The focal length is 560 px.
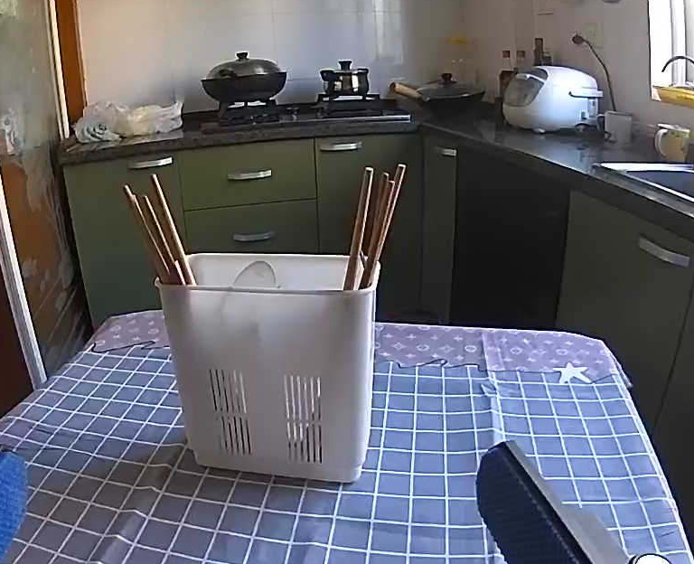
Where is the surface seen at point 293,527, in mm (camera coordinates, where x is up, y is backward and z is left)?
(-167, -353, 32)

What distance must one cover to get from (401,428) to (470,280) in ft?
4.384

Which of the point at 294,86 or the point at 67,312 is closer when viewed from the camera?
the point at 67,312

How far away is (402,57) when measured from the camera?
2356 millimetres

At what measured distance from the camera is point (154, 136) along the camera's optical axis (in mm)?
1820

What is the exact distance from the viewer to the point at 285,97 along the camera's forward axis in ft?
7.497

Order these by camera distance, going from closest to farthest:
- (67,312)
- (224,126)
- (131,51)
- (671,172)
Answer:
(671,172)
(67,312)
(224,126)
(131,51)

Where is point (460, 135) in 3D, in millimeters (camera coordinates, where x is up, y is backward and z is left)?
(446, -1650, -357)

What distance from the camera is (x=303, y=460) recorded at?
39.0 centimetres

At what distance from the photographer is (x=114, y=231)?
1.815 meters

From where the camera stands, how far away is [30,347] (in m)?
1.292

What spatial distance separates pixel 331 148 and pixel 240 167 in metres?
0.317

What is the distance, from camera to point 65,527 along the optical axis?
335 millimetres

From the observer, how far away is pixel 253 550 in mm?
332

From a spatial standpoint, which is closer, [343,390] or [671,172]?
[343,390]

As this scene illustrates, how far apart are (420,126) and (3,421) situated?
171.5 centimetres

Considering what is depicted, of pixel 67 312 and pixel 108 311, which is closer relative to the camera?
pixel 67 312

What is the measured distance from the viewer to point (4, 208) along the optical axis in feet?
3.867

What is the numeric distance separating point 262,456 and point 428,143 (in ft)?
5.461

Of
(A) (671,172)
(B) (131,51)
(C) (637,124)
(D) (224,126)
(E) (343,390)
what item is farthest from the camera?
(B) (131,51)

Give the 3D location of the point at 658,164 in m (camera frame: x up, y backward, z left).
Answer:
(0.291, -1.215, -0.789)

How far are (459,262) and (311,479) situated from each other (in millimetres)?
1472

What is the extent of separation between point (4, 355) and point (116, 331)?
3.122 ft
